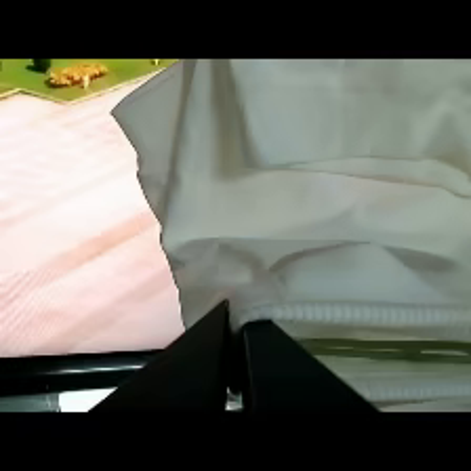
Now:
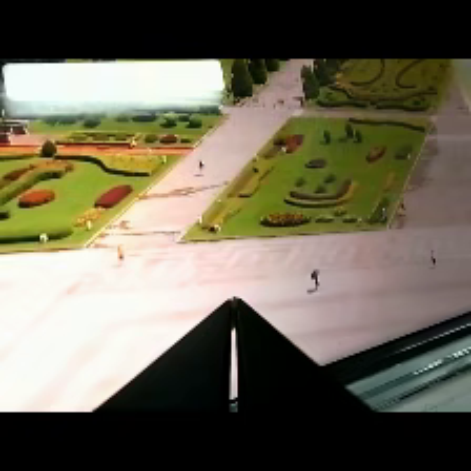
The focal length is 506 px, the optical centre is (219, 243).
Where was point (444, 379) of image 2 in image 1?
out of view
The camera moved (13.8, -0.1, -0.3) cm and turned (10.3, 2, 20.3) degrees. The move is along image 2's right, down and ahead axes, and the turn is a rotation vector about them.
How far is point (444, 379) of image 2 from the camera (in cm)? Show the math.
Match in image 1: out of view, so can't triangulate
Depth: about 58.9 cm
